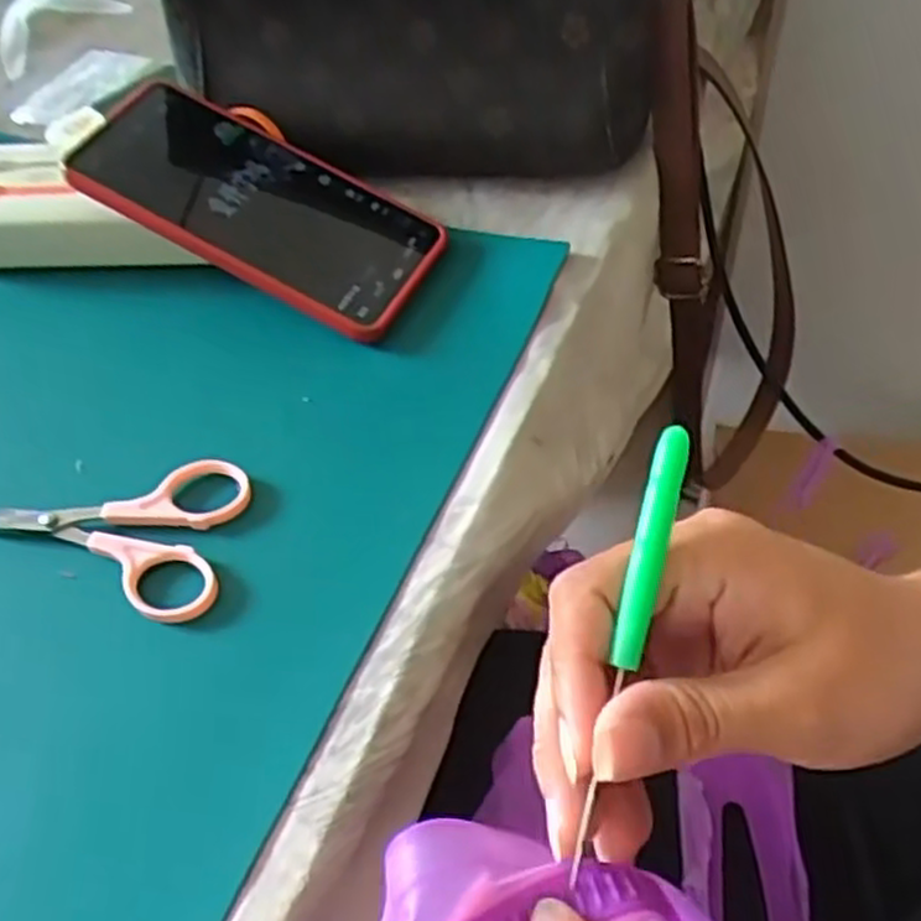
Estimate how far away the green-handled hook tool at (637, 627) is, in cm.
23.2
